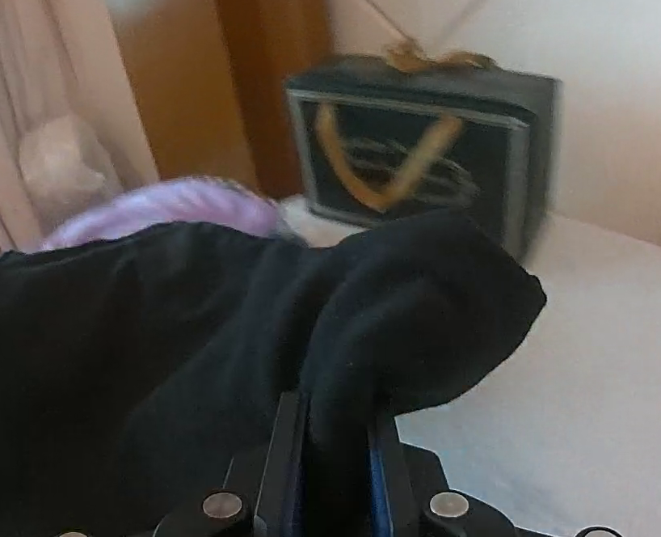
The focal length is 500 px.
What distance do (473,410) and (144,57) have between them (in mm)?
797

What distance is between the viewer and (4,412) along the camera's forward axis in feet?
0.507

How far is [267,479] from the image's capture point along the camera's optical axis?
84mm

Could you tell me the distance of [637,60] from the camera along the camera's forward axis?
0.490 m

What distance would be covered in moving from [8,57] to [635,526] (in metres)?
1.552

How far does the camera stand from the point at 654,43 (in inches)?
18.21

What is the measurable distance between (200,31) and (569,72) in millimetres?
535

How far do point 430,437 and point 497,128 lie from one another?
265 mm

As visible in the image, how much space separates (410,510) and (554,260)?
46.6cm

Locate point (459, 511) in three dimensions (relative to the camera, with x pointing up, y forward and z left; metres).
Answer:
(-0.040, 0.074, -0.021)

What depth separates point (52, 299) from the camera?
0.179 meters

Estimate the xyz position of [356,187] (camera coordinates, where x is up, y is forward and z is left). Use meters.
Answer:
(0.088, 0.534, -0.028)

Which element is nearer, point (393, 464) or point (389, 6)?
point (393, 464)

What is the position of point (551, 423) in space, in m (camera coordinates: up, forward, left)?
(-0.118, 0.342, -0.169)

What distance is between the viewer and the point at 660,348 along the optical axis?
0.373 meters

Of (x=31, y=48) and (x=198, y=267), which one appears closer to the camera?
(x=198, y=267)

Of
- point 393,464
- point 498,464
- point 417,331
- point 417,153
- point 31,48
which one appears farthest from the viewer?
point 31,48

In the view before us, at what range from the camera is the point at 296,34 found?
0.662 metres

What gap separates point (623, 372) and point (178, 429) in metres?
0.369

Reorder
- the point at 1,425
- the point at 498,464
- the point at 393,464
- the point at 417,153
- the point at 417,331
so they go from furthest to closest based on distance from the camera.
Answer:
the point at 417,153, the point at 498,464, the point at 1,425, the point at 417,331, the point at 393,464

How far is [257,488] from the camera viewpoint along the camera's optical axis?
84 mm

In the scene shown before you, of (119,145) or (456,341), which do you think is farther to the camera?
(119,145)

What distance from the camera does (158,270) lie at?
180 mm
